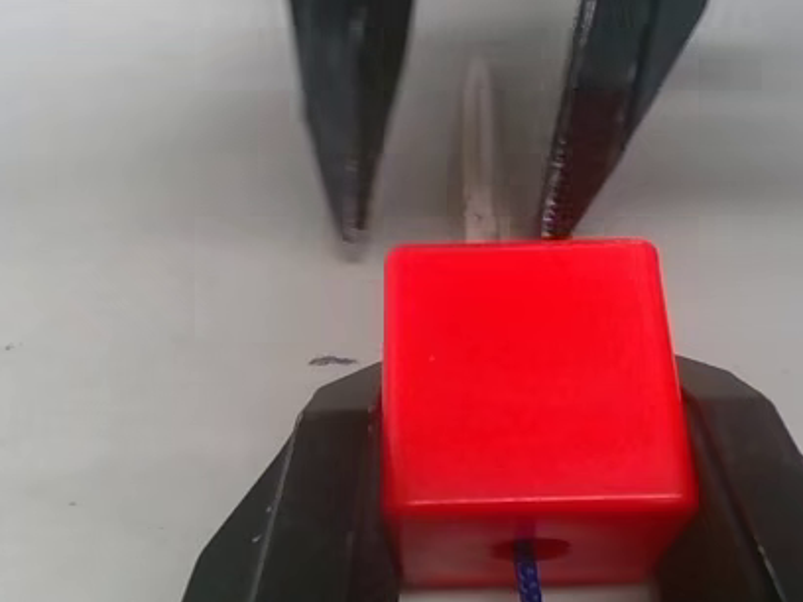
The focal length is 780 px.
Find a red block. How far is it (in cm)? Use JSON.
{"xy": [532, 410], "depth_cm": 7.4}
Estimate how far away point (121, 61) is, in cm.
14.1
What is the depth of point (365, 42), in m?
0.10
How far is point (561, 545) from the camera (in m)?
0.08
